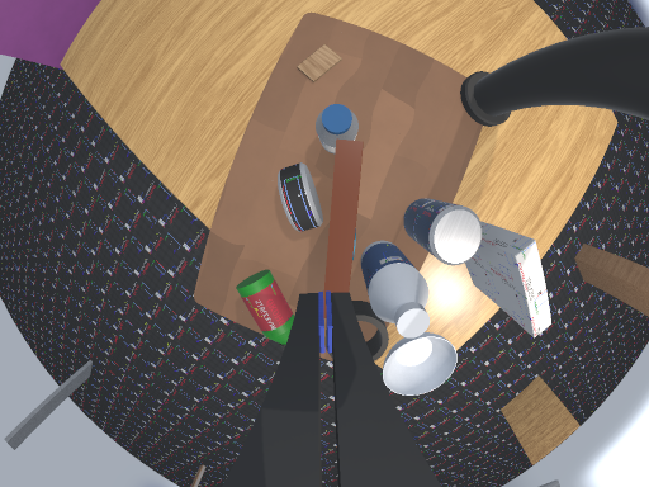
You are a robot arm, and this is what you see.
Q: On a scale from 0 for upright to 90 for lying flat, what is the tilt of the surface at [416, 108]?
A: 90°.
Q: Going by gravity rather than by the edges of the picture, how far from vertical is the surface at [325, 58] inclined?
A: 90°.
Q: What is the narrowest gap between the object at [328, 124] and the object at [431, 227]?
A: 4.6 in.
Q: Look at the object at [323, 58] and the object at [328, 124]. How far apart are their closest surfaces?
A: 2.7 in.
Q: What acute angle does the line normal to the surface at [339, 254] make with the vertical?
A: 0°.
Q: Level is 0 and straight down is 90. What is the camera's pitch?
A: 76°.
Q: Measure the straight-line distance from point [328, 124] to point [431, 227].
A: 5.8 in.
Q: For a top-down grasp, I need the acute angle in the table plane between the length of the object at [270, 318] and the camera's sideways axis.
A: 65°.
